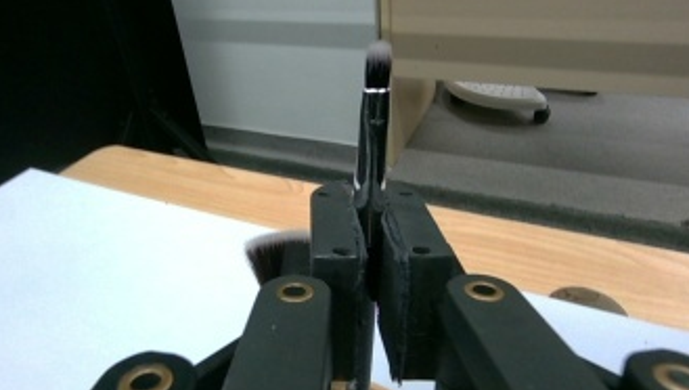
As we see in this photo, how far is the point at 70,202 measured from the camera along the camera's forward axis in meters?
0.43

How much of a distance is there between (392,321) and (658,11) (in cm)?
131.9

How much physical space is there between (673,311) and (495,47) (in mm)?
1099

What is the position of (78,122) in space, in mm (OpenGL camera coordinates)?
(-791, 215, -1308)

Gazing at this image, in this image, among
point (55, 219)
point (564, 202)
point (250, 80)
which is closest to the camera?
point (55, 219)

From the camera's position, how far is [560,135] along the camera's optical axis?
5.578 ft

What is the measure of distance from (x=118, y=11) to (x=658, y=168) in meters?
1.72

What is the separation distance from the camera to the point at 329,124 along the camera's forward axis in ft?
5.02

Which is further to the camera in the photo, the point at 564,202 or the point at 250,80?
the point at 250,80

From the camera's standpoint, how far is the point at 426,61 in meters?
1.35

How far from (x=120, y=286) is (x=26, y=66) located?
1.13 m

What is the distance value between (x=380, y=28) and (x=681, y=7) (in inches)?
28.02

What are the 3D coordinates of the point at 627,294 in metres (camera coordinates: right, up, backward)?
(0.191, -0.068, -0.317)

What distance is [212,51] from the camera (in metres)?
1.50

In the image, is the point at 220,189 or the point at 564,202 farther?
the point at 564,202

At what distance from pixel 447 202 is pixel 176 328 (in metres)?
1.20

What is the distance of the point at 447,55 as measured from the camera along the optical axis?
132.3 cm

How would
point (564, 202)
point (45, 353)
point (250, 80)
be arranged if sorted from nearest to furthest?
point (45, 353)
point (564, 202)
point (250, 80)

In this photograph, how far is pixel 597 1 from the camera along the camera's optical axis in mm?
1124

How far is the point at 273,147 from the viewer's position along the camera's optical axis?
166.2cm

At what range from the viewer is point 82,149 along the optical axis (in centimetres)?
134.6

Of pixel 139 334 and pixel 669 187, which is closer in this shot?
pixel 139 334

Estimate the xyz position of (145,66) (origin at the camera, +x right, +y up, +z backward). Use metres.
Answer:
(-0.630, 0.408, -1.404)
